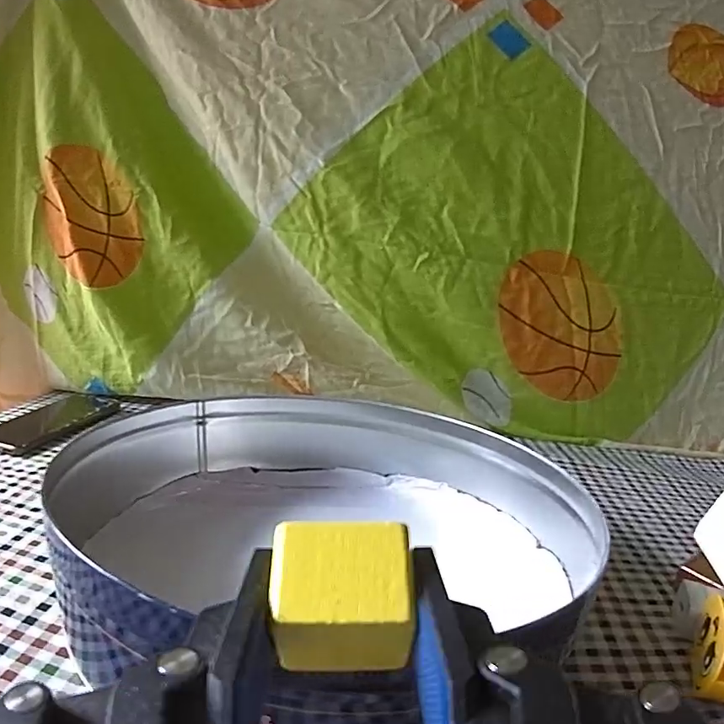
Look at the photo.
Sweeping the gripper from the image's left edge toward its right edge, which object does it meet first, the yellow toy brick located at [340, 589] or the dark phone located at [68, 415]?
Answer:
The dark phone.
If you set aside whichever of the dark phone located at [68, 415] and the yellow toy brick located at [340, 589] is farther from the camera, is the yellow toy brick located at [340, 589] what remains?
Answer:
Yes.
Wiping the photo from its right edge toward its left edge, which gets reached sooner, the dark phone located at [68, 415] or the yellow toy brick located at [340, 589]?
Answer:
The yellow toy brick.
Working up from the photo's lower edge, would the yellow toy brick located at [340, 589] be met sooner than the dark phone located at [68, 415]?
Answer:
Yes.
